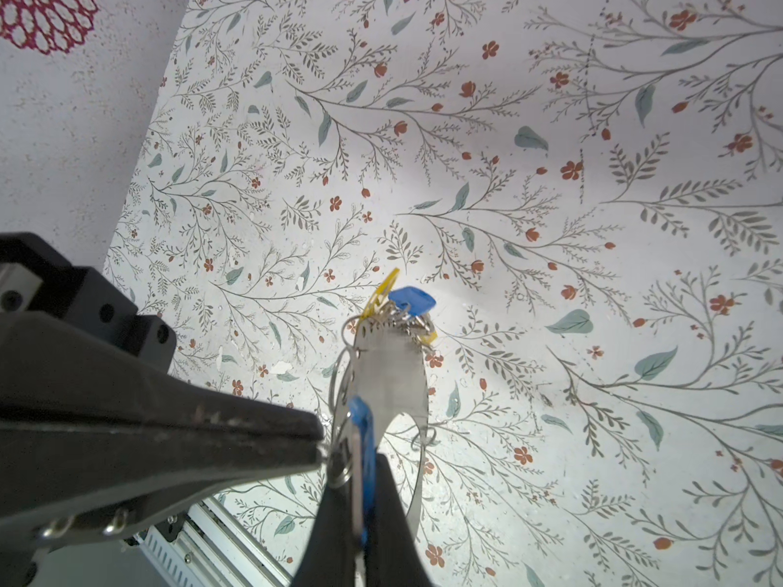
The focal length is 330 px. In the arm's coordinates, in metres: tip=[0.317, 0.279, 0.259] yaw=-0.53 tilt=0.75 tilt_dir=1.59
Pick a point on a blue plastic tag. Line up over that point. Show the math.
Blue plastic tag: at (368, 450)
Going straight down, the gripper lands at: (468, 380)
Error right in the picture ≈ 0.007 m (measured in the arm's xy plane; from this camera angle, the point appears left of the landing spot)
Error up in the picture ≈ 0.009 m (measured in the arm's xy plane; from this camera angle, the point appears below the landing spot)
Picture right, in the arm's axes = (cos(yaw), sin(yaw)) = (cos(-0.53), sin(-0.53)) = (0.863, -0.506)
Picture up, in the arm's axes = (-sin(yaw), cos(yaw)) = (0.506, 0.863)
Move = error right * picture right + error up * picture up = 0.007 * (0.863, -0.506) + 0.009 * (0.506, 0.863) = (0.011, 0.004) m
Target = tip + move = (0.317, 0.279) + (0.011, 0.004) = (0.328, 0.283) m
Length of the move = sqrt(0.011^2 + 0.004^2) = 0.012 m
Lined up before the move (within 0.02 m)? 0.012 < 0.02, so yes
